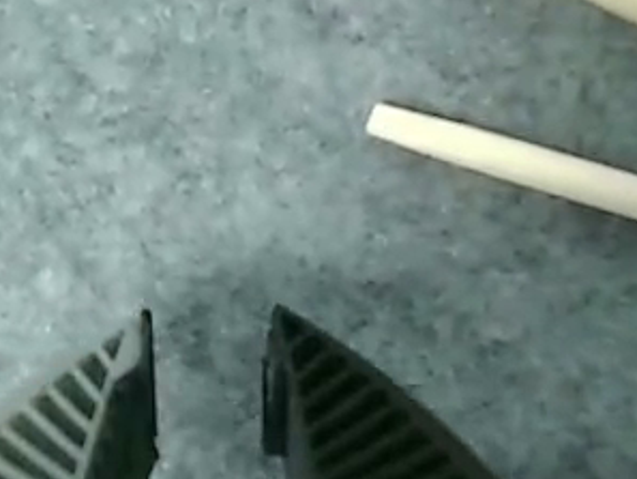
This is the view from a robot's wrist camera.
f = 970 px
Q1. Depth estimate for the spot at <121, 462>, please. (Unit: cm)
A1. 10.5 cm or so.

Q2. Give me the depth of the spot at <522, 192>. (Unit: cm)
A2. Depth: 12.4 cm.

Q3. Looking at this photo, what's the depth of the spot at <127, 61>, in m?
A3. Somewhere near 0.117 m.

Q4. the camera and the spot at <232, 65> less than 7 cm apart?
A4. No.

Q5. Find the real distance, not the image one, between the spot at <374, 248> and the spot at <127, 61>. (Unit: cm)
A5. About 3.8 cm apart.

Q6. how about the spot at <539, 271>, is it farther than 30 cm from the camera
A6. No.

